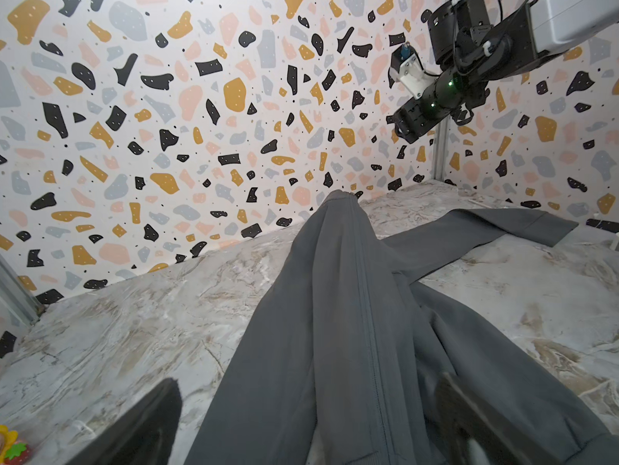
measured depth of the point at (270, 256) (mm) = 618
the point at (269, 54) camera depth (mm) = 626
range to the point at (141, 279) (mm) = 615
the point at (187, 372) → the point at (310, 133) length (mm) = 597
the point at (163, 312) depth (mm) = 499
